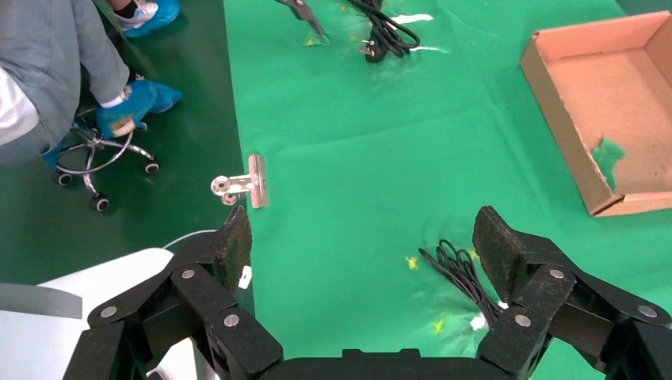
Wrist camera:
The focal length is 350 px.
Quick one: depth of pixel (387, 282), in millimetres? No need to be exact. -> 363 millimeters
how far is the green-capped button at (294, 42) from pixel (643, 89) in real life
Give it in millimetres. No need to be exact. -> I can't find the green-capped button in this picture.
Find the seated person. Give the pixel, then the depth in millimetres. -> (56, 63), 827 millimeters
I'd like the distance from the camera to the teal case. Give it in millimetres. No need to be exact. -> This image doesn't seem to have a teal case in it.
